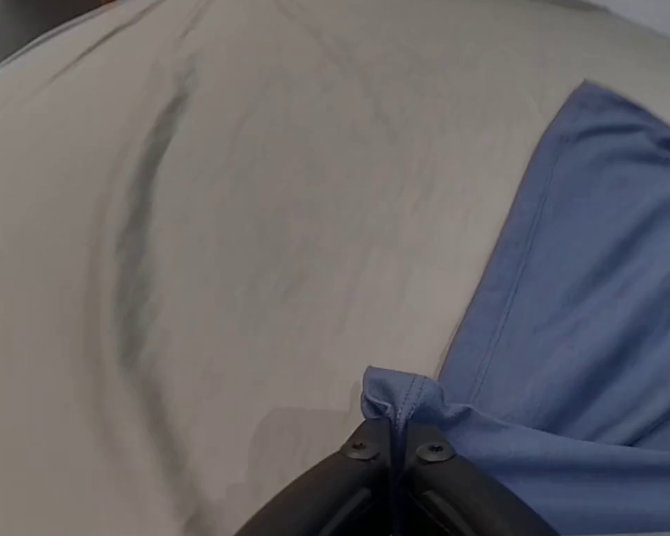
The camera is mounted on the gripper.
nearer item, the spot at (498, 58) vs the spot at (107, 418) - the spot at (107, 418)
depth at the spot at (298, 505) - 7 centimeters
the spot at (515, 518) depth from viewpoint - 6 centimeters
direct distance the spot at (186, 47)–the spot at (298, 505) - 49 centimeters
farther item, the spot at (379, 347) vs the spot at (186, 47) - the spot at (186, 47)
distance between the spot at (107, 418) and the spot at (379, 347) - 13 centimeters
